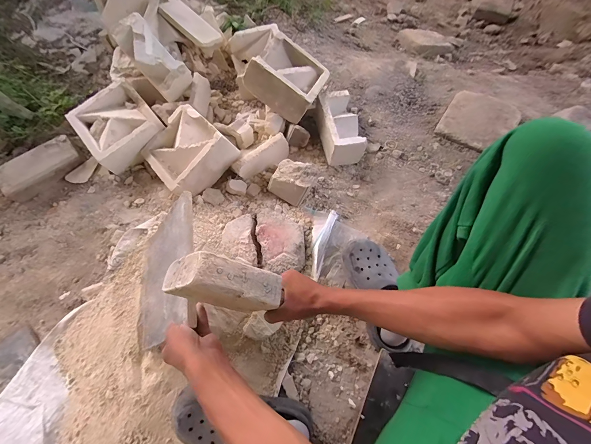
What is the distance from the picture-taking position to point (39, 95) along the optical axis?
0.86 metres

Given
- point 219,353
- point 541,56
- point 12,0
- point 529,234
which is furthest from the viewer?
point 541,56

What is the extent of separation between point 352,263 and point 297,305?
0.868 feet

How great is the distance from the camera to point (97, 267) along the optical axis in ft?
2.40

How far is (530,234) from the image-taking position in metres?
0.35

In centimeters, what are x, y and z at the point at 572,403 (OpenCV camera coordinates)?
(22.4, 14.7, 23.1)

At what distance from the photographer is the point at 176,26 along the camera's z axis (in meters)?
0.91

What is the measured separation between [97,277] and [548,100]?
1.51m

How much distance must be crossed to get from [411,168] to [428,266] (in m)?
0.46

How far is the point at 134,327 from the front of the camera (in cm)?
61.0

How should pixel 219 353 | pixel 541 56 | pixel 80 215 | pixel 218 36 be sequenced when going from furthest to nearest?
1. pixel 541 56
2. pixel 218 36
3. pixel 80 215
4. pixel 219 353

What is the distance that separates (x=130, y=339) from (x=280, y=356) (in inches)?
12.61

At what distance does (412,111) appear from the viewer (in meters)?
0.96

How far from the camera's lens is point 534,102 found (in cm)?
97.2

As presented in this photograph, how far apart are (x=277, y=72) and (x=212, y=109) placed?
28.3 cm

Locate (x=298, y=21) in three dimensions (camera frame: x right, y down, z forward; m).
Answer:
(0.014, -0.794, 1.126)

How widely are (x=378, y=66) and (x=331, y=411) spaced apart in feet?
3.56

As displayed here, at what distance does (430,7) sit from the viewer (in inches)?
61.19

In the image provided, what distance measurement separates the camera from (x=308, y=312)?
452mm

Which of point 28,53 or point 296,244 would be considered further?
point 28,53

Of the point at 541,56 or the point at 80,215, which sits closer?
the point at 80,215

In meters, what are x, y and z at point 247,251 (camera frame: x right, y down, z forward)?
(-0.120, 0.074, 0.702)

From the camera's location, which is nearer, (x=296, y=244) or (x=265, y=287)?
(x=265, y=287)
